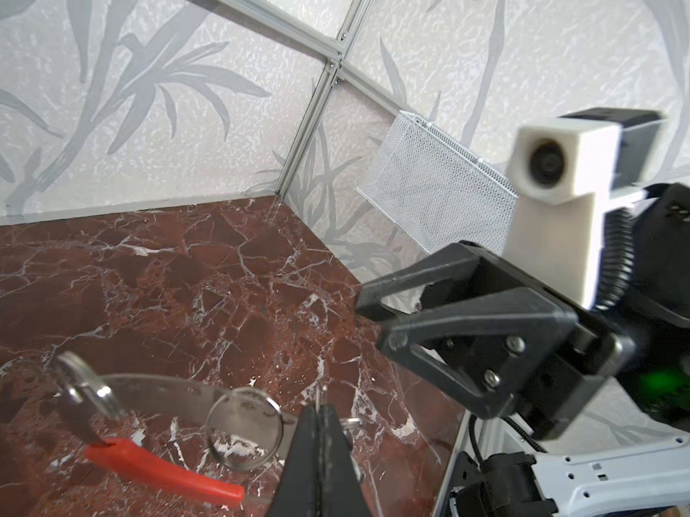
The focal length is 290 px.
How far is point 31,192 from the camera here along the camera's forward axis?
0.425 m

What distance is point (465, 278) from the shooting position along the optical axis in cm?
18.2

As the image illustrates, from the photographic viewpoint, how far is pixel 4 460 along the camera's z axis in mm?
252

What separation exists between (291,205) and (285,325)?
0.476 metres

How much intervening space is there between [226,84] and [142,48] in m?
0.163

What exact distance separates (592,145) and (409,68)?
0.644 metres

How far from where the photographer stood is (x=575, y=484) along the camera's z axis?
14.63 inches

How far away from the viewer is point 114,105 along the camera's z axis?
44.1 centimetres

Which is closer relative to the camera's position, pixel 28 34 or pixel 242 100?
pixel 28 34

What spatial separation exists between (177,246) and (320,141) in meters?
0.479

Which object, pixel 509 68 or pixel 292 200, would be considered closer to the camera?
pixel 509 68

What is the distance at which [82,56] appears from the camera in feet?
1.235

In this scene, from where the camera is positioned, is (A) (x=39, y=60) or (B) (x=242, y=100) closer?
(A) (x=39, y=60)

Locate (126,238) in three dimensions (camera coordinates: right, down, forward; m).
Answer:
(-0.393, -0.034, 0.485)

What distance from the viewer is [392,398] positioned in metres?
0.568

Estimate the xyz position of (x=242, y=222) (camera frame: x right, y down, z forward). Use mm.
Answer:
(-252, -81, 687)

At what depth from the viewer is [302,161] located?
2.848ft

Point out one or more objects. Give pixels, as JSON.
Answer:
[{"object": "keyring", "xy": [280, 429]}]
